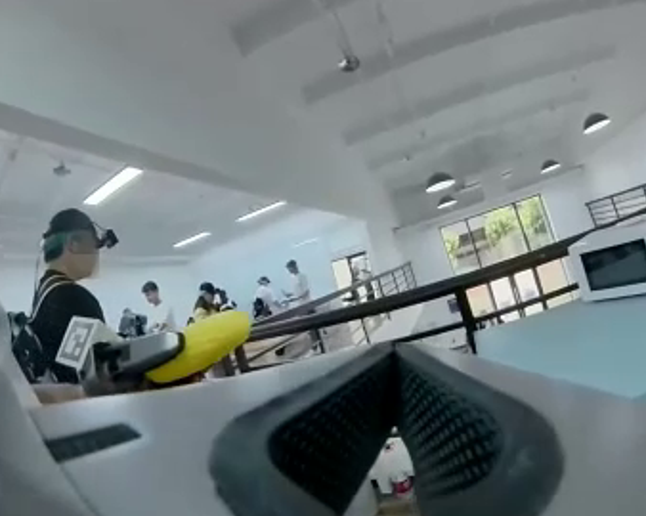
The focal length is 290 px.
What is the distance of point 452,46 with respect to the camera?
9.086ft

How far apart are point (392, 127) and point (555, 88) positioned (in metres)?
3.561

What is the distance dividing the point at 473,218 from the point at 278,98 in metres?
5.657

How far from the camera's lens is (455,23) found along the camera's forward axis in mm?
2526

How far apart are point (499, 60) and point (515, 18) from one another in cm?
91.4

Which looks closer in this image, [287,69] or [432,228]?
[287,69]

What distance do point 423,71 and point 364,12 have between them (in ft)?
5.014

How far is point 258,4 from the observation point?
6.769ft

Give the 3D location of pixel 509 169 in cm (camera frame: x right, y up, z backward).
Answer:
(477.8, 220.0, -617.3)

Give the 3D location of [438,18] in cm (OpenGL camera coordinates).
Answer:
(121.3, 277.6, -243.0)

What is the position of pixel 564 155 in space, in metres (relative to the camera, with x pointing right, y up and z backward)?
(6.279, 2.505, -5.513)

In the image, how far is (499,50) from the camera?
296.7 cm

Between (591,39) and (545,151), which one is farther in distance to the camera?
(545,151)

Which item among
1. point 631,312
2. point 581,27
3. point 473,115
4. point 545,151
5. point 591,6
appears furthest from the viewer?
point 545,151

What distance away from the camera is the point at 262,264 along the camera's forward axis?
6.877 meters

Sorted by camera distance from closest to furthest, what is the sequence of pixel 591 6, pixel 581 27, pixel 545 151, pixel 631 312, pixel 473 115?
pixel 631 312 < pixel 591 6 < pixel 581 27 < pixel 473 115 < pixel 545 151

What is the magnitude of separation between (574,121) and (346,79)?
6.148m

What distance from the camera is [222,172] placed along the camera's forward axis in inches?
90.54

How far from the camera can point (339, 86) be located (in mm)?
3530

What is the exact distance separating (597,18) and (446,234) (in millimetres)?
5735

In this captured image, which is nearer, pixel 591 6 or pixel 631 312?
pixel 631 312

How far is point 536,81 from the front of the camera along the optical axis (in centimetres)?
357.3

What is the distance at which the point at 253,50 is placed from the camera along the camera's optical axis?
244.6cm
